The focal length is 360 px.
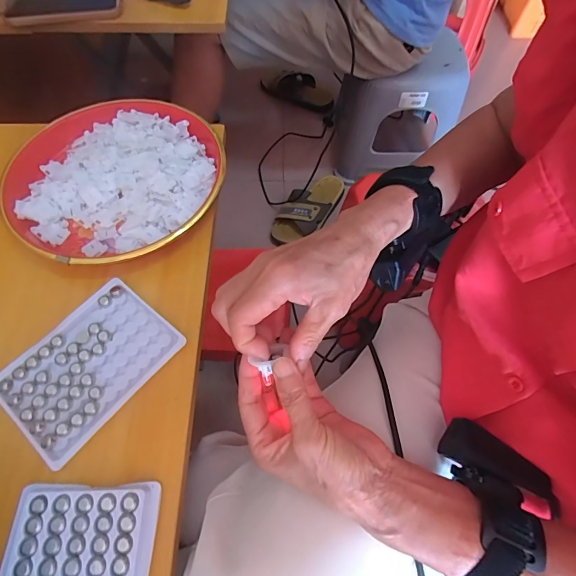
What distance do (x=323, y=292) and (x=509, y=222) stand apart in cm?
13.0

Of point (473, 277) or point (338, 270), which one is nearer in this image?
point (338, 270)

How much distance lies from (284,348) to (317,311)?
4.2cm

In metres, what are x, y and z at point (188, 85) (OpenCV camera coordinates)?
(-0.216, -0.439, 0.774)

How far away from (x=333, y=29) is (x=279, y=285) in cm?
66.9

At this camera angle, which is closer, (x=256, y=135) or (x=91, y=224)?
(x=91, y=224)

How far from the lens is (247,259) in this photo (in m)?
0.85

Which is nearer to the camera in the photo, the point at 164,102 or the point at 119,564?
the point at 119,564

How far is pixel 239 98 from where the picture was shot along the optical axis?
1179 millimetres

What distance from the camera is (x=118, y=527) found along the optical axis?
9.62 inches

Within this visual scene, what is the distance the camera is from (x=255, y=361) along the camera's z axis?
25.2cm

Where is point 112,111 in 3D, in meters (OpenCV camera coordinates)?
(-0.204, -0.205, 0.413)

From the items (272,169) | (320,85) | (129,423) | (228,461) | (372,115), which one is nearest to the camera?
(129,423)

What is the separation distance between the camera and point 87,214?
362 mm

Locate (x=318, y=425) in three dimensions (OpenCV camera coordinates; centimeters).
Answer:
(1.9, 8.5, 22.8)

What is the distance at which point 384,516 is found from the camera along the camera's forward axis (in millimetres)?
219

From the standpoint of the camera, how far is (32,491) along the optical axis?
253 millimetres

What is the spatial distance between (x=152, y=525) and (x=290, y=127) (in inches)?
47.21

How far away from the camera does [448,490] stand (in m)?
0.24

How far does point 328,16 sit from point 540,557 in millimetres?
799

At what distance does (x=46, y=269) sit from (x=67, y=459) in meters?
0.17

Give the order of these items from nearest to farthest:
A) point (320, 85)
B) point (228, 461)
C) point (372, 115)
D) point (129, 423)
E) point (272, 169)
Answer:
point (129, 423)
point (228, 461)
point (372, 115)
point (272, 169)
point (320, 85)

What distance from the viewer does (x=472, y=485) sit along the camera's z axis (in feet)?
0.83
